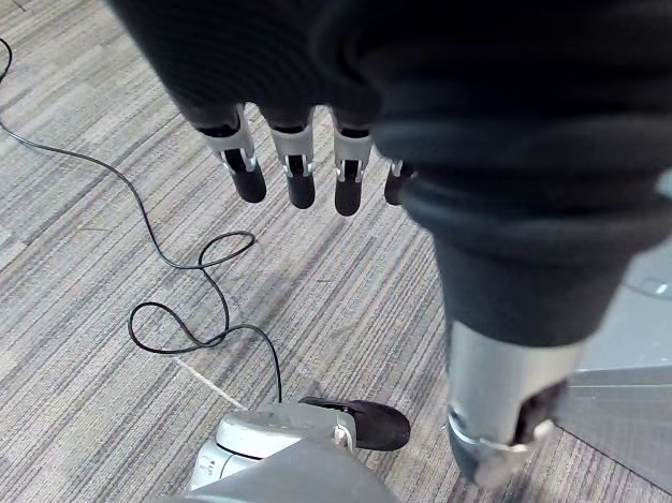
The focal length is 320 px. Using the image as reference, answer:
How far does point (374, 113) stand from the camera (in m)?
0.061

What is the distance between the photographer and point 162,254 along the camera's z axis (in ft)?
2.026

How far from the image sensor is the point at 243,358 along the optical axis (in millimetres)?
555

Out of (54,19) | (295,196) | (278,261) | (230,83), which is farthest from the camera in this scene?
(54,19)

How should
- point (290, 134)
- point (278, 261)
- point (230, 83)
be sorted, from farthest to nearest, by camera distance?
point (278, 261), point (290, 134), point (230, 83)

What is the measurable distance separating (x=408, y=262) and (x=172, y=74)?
60.4 centimetres

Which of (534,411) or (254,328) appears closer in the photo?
(534,411)

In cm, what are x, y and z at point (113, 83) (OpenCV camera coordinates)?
(-50.2, -37.9, 75.5)

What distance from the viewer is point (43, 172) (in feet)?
2.170

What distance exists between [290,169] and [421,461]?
0.531 m

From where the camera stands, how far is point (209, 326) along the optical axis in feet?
1.879

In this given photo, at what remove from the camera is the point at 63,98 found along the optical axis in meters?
0.729

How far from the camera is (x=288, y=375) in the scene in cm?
54.9

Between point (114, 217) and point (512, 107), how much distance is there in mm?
750

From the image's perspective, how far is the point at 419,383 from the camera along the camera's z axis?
0.557 meters

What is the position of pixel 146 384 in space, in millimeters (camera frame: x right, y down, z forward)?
(-310, 218, 532)

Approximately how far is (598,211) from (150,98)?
35.50 inches

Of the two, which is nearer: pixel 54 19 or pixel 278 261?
pixel 278 261

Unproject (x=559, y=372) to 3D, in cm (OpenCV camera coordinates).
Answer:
(4.4, 2.4, 6.2)

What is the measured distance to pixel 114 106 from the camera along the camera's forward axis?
73.3 centimetres

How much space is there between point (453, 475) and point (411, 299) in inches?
11.49

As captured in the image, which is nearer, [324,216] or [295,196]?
[295,196]

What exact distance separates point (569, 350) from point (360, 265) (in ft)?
1.882
